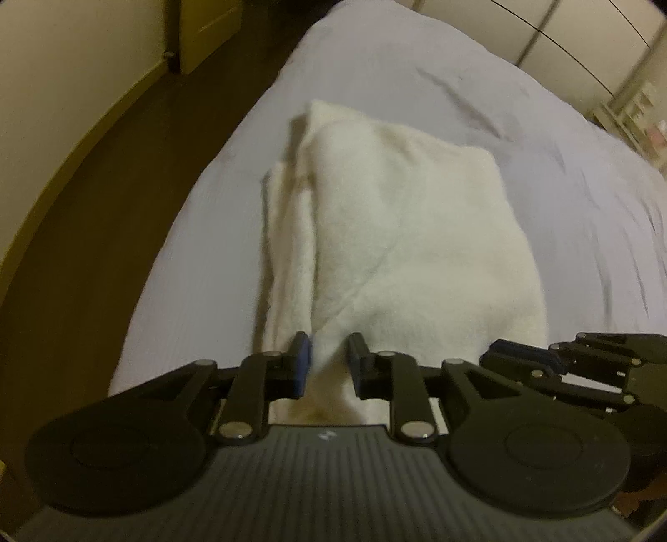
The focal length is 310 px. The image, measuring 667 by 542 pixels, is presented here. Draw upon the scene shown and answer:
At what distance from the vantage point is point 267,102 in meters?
0.33

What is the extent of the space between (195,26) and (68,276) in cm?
137.8

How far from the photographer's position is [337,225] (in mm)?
195

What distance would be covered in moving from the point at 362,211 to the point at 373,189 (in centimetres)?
2.7

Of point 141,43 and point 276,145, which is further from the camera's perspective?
point 141,43

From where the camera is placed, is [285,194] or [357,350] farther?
[285,194]

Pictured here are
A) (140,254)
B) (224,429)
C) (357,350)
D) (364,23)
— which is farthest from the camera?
(140,254)

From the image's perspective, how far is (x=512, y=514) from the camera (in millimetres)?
35

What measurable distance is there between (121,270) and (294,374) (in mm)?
1052

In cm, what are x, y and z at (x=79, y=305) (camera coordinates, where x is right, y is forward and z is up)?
(-83.7, 79.7, -10.4)

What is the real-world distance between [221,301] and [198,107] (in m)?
1.48

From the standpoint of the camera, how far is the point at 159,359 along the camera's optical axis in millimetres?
158

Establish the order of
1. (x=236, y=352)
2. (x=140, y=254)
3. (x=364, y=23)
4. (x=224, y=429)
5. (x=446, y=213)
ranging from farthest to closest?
(x=140, y=254) → (x=364, y=23) → (x=446, y=213) → (x=236, y=352) → (x=224, y=429)

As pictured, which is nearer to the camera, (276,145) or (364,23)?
(276,145)

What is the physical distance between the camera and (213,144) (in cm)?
119.4

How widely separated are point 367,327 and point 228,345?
0.266 feet

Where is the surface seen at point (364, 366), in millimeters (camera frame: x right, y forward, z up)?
(12, 106, -32)

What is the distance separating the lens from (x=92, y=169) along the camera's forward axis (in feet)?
3.30

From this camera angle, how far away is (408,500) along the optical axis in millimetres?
44

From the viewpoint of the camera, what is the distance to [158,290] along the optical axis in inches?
7.15

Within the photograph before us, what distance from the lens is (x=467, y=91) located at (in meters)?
0.52

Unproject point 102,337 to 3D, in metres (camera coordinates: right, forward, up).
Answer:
(-0.718, 0.787, -0.199)

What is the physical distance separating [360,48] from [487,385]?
0.61m
